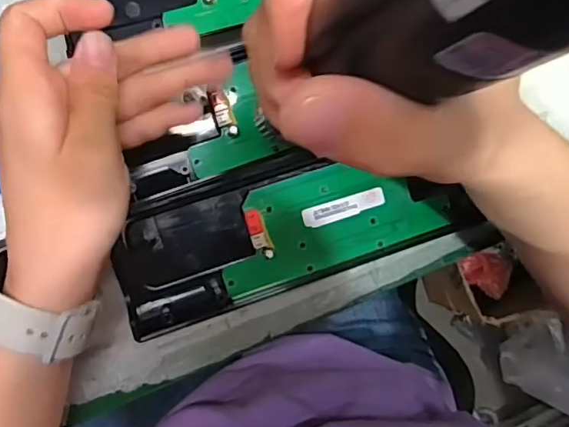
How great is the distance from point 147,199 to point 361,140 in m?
0.189

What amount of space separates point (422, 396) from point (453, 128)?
355mm

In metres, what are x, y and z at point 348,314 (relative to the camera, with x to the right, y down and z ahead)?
(0.060, 0.096, 0.522)

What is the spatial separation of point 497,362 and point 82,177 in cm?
111.4

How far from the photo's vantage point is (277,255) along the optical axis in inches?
11.89

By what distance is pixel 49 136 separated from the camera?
0.638 ft

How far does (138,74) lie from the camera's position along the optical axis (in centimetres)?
23.9

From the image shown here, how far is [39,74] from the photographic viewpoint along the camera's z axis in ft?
0.647

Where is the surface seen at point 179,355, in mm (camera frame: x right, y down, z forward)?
(-62, 82, 308)

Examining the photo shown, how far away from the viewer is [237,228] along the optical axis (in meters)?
0.302

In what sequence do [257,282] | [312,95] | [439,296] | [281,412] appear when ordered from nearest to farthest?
[312,95] → [257,282] → [281,412] → [439,296]

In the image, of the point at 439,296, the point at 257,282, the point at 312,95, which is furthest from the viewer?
the point at 439,296

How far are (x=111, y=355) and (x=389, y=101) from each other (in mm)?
237

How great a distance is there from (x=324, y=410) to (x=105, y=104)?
291 mm

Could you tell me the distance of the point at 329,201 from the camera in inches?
12.12

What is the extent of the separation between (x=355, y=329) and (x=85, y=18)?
1.242 ft

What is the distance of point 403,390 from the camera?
43.2 centimetres

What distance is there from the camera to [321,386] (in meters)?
0.423

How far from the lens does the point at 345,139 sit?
0.400 feet

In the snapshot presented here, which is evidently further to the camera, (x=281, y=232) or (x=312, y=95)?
(x=281, y=232)

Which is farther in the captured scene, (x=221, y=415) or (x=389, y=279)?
(x=221, y=415)

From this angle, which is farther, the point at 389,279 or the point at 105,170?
the point at 389,279

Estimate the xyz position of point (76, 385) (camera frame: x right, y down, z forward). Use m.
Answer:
(-0.117, 0.096, 0.291)
